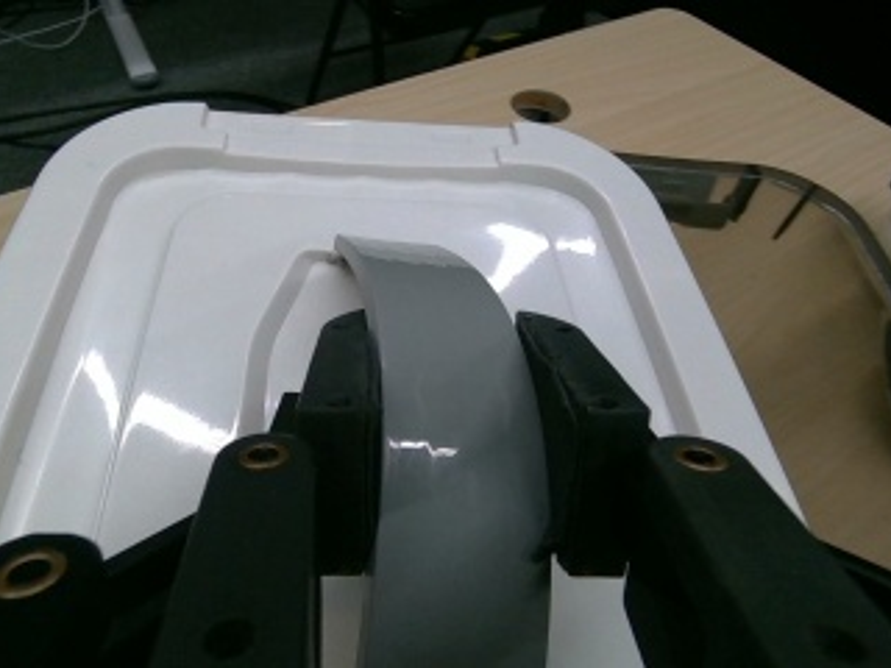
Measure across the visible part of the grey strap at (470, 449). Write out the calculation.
Actual span ≈ 2.2 cm
Opposite edges: (385, 456), (541, 445)
Span in the image = √((541 - 385)² + (456 - 445)²) = 156 px
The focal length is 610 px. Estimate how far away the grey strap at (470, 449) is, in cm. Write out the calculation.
Depth = focal length × actual span / span in the image = 610 × 2.2 / 156 = 8.6 cm
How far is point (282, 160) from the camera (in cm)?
17.8
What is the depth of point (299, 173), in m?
0.182
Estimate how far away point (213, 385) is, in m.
0.140
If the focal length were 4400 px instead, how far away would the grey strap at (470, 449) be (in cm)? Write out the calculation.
Depth = focal length × actual span / span in the image = 4400 × 2.2 / 156 = 62.1 cm
